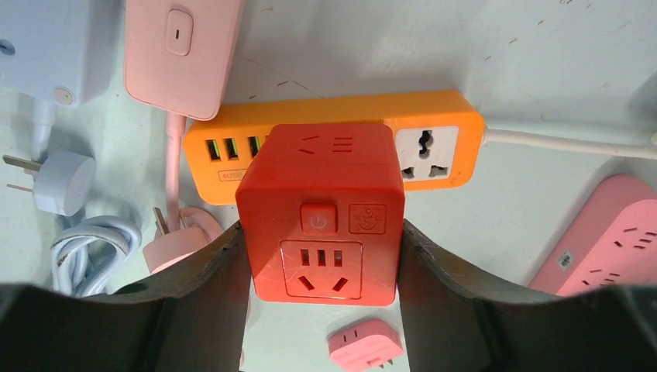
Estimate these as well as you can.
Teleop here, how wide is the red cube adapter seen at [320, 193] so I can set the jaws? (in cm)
5.7 centimeters
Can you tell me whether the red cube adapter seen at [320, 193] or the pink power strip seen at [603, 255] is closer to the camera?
the red cube adapter
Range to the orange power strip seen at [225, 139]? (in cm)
17.1 centimeters
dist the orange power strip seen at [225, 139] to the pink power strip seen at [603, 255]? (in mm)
274 millimeters
